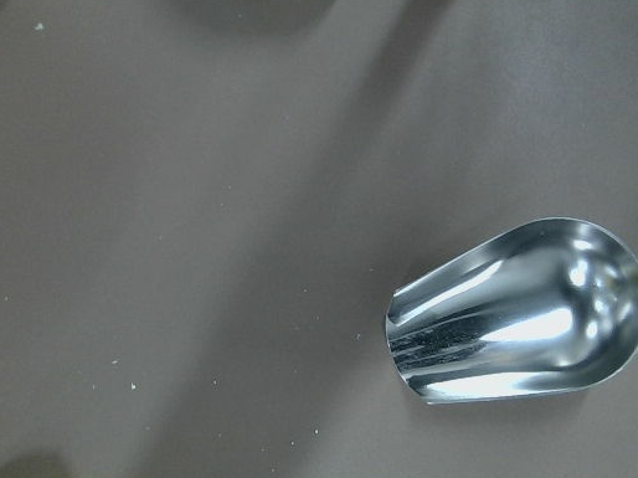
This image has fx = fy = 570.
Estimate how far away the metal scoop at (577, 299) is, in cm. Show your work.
Actual size ≈ 9.3 cm
Opposite edges: (570, 219), (586, 386)
Size in the image = sqrt((586 - 570)^2 + (386 - 219)^2) = 168 px
Depth = focal length * actual size / size in the image = 570 * 9.3 / 168 = 31.6 cm
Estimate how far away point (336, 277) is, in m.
0.362
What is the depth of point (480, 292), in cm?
33.5
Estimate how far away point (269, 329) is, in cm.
35.9
